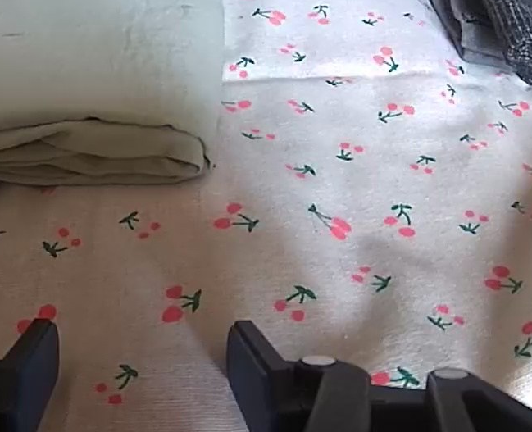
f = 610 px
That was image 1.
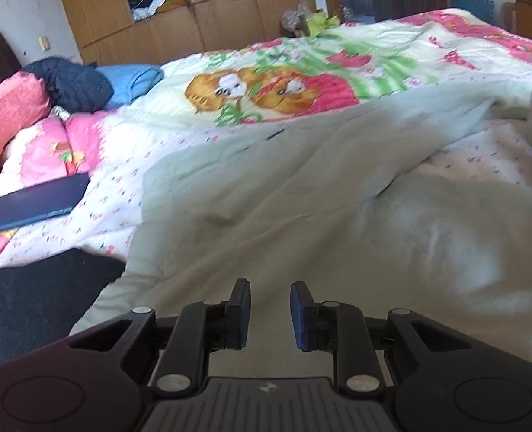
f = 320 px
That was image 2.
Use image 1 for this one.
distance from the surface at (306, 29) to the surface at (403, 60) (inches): 2.2
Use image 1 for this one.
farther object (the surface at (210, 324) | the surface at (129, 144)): surface at (129, 144)
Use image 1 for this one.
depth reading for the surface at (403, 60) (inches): 12.3
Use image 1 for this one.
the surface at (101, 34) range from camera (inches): 10.6
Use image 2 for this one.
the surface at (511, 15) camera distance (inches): 53.0
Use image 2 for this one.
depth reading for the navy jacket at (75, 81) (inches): 26.0
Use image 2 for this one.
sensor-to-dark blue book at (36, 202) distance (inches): 18.7
